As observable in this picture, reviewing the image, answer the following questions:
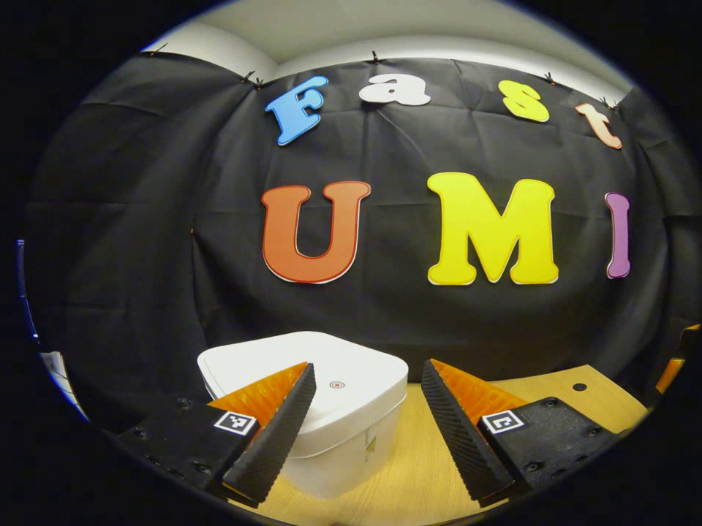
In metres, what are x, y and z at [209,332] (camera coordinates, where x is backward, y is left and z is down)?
(-0.631, 0.467, 0.251)

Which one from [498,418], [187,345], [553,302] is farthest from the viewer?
[187,345]

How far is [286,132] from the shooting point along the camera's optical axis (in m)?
0.628

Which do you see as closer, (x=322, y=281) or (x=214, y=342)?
(x=322, y=281)

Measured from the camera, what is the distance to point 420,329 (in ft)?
1.690

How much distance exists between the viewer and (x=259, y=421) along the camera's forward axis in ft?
0.242

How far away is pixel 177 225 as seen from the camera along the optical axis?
0.573m

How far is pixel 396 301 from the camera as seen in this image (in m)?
0.525

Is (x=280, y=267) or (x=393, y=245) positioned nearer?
(x=393, y=245)

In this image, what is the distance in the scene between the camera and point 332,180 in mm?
574

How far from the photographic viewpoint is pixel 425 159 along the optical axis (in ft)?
1.685

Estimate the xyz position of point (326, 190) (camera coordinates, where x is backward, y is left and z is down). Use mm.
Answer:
(-569, 65, -210)

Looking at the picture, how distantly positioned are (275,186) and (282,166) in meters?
0.073

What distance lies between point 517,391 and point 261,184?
3.229ft

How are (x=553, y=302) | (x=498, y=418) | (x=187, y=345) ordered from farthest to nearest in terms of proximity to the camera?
(x=187, y=345) > (x=553, y=302) > (x=498, y=418)

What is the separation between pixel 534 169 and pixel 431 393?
66.6 cm

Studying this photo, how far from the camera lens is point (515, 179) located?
0.453m

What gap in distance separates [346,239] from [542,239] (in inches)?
19.48

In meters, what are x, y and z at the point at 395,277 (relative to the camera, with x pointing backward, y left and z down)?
(-0.525, -0.101, 0.037)

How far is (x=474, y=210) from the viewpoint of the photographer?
476 mm

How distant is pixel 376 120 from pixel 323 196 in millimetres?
306

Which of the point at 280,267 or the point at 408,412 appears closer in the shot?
the point at 408,412

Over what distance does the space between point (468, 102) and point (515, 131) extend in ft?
0.585
